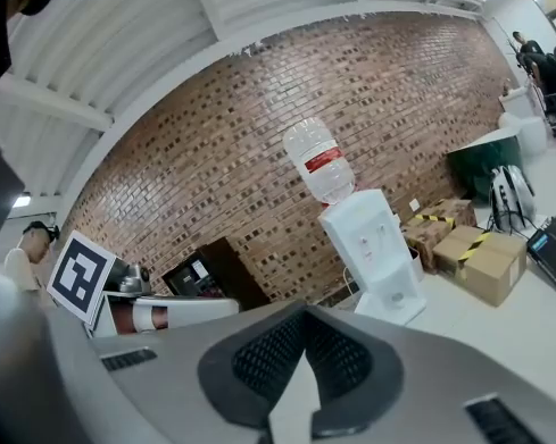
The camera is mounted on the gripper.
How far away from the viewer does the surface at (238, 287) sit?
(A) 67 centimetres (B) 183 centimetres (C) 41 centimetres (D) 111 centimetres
D
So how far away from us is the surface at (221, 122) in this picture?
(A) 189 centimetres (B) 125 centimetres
B
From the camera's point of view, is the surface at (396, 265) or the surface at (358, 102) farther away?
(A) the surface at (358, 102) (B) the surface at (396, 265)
A
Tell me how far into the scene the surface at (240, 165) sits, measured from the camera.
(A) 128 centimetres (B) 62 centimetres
A
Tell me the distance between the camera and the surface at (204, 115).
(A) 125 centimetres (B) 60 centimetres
A
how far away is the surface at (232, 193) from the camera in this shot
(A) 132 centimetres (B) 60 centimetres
A
